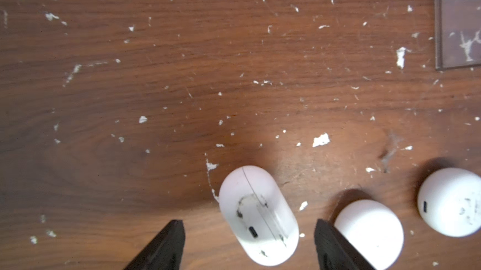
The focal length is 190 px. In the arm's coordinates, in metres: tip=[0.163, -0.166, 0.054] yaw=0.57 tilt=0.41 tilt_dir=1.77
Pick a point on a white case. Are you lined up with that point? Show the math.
White case: pixel (259, 215)
Where the gripper would land: (244, 208)
Error right in the picture ≈ 0.008 m
Error up in the picture ≈ -0.004 m
Picture right, in the arm's axes = (cos(yaw), sin(yaw)) = (cos(0.57), sin(0.57)) = (0.842, 0.540)
Picture up, in the arm's axes = (-sin(yaw), cos(yaw)) = (-0.540, 0.842)
Move = error right · picture right + error up · picture up = 0.008 · (0.842, 0.540) + (-0.004) · (-0.540, 0.842) = (0.009, 0.001) m
Goal = tip + move = (0.163, -0.166) + (0.009, 0.001) = (0.172, -0.165) m
Distance to move = √(0.009² + 0.001²) = 0.009 m
Lined up (within 0.02 m)? 0.009 < 0.02, so yes
